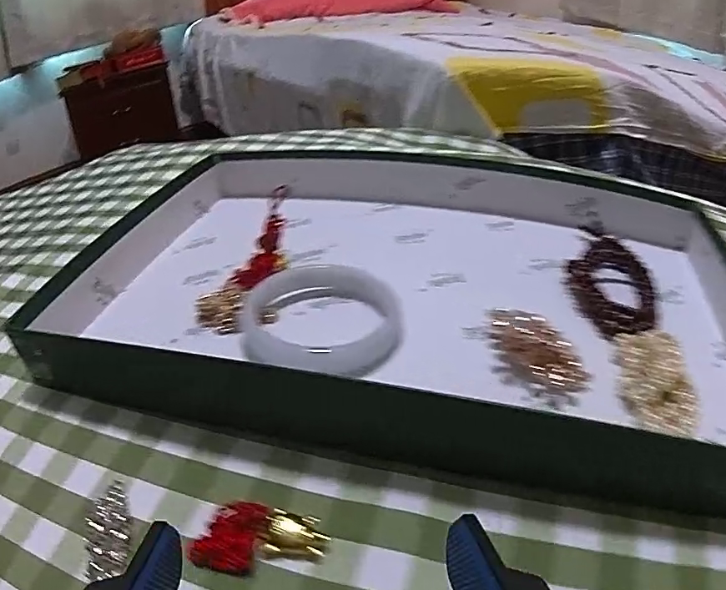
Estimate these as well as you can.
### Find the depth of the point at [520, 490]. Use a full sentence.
The depth at the point at [520, 490] is 15.4 cm.

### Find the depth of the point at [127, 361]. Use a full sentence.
The depth at the point at [127, 361] is 17.0 cm.

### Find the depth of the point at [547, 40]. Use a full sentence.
The depth at the point at [547, 40] is 88.6 cm.

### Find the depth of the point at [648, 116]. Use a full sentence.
The depth at the point at [648, 116] is 59.9 cm.

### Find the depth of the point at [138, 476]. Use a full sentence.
The depth at the point at [138, 476] is 16.1 cm.

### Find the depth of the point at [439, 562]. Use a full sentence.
The depth at the point at [439, 562] is 13.3 cm.

